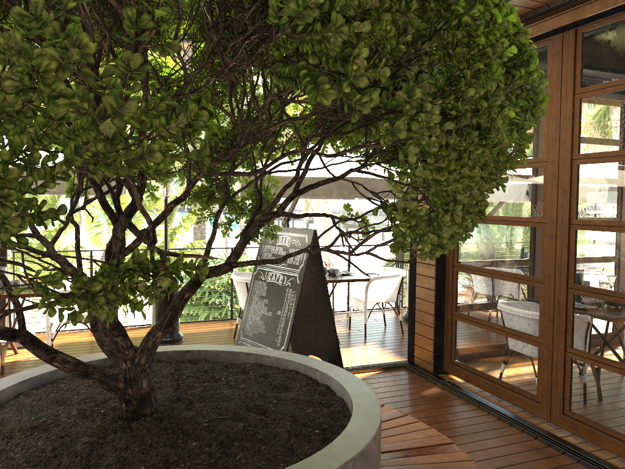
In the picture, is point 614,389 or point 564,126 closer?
point 614,389

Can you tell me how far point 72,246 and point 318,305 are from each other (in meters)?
6.88

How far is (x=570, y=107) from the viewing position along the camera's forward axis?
3.77m

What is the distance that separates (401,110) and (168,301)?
538 cm

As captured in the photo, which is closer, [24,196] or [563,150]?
[563,150]

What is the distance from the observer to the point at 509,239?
14.3 feet

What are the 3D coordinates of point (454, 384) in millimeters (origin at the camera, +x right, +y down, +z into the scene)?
(1250, 1411, 4766)

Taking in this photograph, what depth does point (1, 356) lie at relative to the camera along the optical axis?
5.02 meters

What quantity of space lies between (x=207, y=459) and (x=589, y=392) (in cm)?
300

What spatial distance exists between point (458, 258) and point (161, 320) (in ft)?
11.8

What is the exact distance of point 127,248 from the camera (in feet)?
4.85

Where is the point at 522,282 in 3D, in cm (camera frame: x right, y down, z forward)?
(164, 45, 421)

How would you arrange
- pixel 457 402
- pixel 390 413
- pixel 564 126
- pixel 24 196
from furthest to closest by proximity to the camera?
pixel 24 196, pixel 457 402, pixel 564 126, pixel 390 413

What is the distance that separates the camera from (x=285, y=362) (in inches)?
104

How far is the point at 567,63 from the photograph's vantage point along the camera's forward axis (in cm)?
380

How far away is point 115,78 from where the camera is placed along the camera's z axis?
2.37ft

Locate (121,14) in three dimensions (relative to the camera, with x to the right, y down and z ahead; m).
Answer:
(-0.38, -0.42, 1.07)

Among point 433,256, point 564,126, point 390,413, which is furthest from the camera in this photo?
point 564,126

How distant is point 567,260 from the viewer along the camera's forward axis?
3.80 meters

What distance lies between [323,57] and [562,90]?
3514 millimetres

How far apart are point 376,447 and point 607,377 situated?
2.42 meters

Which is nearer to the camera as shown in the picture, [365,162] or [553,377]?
[365,162]

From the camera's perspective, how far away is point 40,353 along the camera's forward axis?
1719 millimetres
